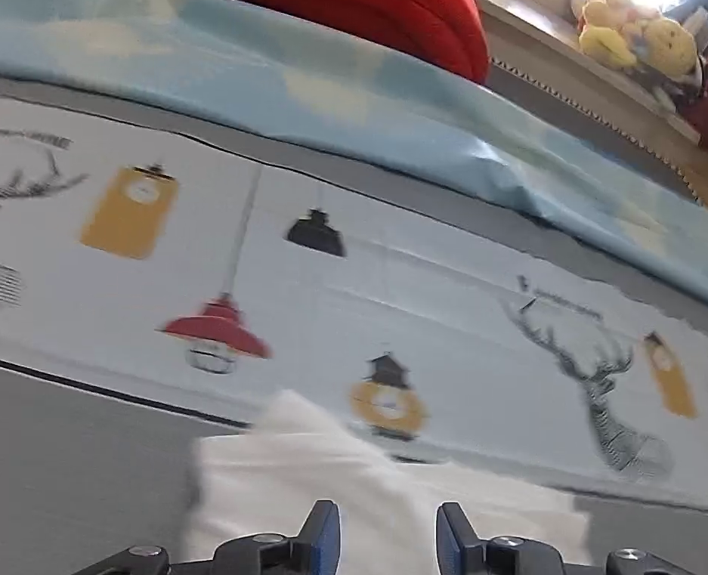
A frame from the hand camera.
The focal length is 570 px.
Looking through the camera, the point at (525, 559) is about 0.09 m away.
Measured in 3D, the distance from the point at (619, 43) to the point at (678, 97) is 0.29 m.
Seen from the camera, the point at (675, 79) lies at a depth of 1.37 m.
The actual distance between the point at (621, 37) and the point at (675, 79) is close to 0.22 m.
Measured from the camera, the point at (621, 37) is 1.31 m away.
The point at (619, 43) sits 1.27 m from the camera.
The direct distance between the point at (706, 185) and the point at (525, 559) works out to 1.68 m.
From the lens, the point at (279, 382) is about 0.40 m away.
